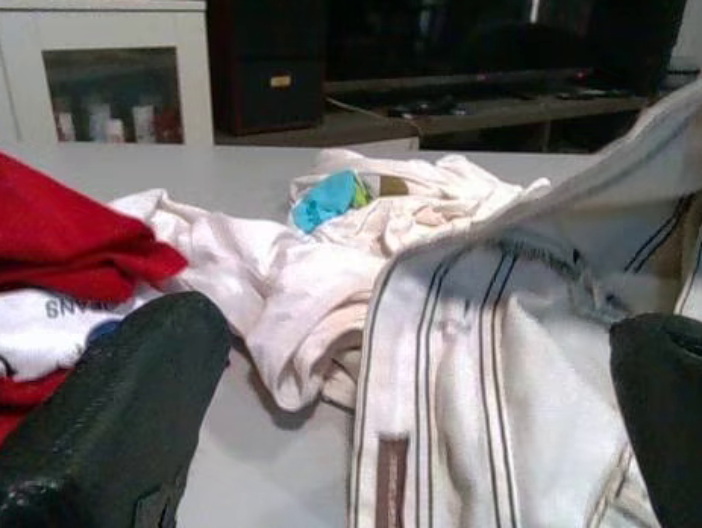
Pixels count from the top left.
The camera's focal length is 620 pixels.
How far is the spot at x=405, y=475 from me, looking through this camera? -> 27.6 cm
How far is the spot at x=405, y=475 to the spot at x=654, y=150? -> 18.1 cm
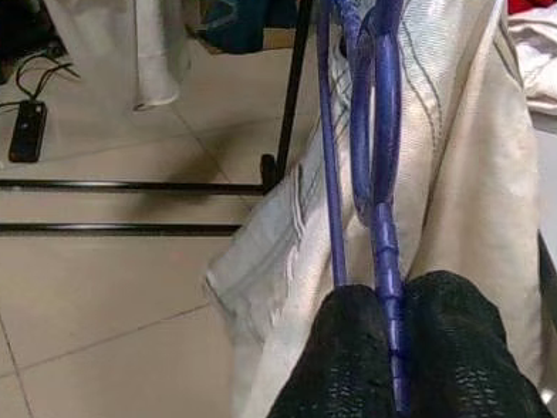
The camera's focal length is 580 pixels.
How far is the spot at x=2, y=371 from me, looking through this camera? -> 104.0 cm
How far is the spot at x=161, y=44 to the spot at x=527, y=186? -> 92.2 cm
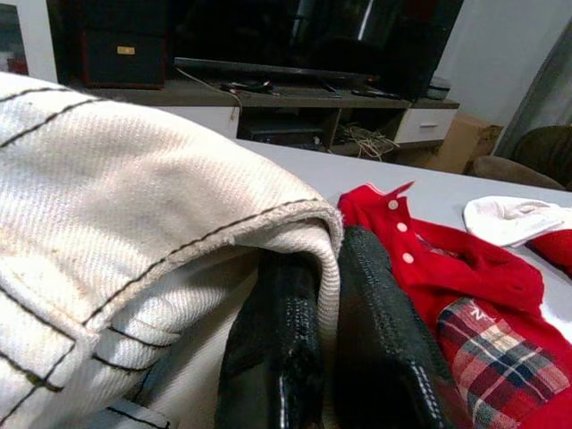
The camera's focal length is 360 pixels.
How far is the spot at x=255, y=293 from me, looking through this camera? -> 6.8 cm
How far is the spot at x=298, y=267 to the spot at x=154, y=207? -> 2.9 cm
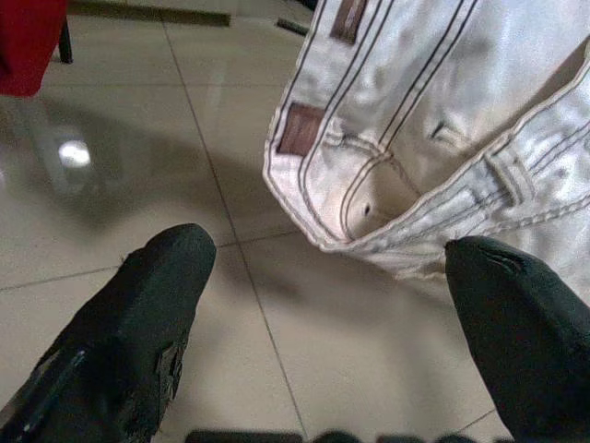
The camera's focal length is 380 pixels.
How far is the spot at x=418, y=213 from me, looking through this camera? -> 22.3 cm
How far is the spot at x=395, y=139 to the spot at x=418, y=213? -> 6.0 cm
